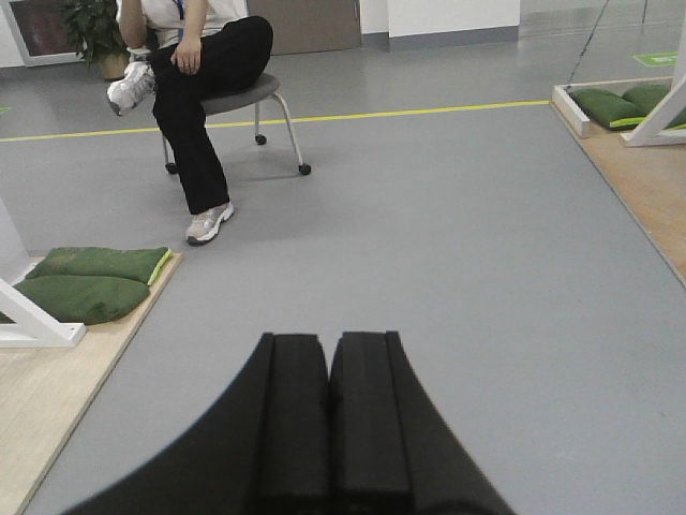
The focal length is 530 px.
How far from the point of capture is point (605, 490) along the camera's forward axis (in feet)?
3.237

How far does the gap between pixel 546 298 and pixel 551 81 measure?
6.646ft

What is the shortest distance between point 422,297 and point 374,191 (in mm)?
705

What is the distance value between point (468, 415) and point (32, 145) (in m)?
2.997

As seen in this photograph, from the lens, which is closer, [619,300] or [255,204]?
[619,300]

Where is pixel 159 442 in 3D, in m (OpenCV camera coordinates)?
(-0.384, 0.465, 1.192)

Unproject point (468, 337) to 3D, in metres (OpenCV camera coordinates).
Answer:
(0.355, 0.266, 1.368)

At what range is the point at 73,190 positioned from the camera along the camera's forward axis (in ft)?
8.218

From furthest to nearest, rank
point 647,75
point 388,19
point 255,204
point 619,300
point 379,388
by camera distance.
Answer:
1. point 388,19
2. point 647,75
3. point 255,204
4. point 619,300
5. point 379,388

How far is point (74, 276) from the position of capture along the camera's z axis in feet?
5.565

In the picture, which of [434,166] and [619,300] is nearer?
[619,300]

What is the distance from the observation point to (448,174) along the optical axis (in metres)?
2.188

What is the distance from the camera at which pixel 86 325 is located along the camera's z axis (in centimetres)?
156.0

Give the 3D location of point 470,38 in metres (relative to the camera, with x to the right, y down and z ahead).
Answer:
(1.040, -1.471, 3.998)

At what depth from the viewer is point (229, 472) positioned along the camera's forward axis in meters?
0.087

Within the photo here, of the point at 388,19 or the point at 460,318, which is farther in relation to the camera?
the point at 388,19

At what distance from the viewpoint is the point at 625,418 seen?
1.111m

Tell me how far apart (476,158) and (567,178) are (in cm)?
39.4

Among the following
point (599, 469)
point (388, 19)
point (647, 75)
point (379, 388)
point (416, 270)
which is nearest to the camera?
point (379, 388)

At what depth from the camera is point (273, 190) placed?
224.5 centimetres

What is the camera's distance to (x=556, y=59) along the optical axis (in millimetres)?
3410

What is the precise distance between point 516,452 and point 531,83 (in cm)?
251.7

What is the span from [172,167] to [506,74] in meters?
2.071
